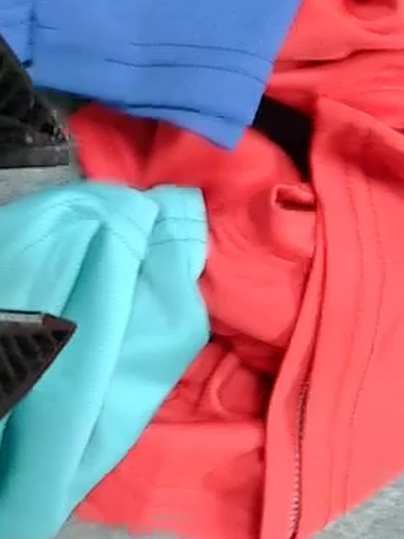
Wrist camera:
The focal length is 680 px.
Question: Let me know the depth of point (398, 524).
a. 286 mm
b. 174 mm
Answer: a

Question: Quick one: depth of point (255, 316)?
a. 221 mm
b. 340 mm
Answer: a

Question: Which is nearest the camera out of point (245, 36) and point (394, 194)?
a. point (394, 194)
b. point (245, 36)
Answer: b

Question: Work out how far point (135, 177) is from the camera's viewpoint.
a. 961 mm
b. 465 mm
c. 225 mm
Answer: c

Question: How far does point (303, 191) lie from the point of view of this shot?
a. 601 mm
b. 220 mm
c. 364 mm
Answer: b

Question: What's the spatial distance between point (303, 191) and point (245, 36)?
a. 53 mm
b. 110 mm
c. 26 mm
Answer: a

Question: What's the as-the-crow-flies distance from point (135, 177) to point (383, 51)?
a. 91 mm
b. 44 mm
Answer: a

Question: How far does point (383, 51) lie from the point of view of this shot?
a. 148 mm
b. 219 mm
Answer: b

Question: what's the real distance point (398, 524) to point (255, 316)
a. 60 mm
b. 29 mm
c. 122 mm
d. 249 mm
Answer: c

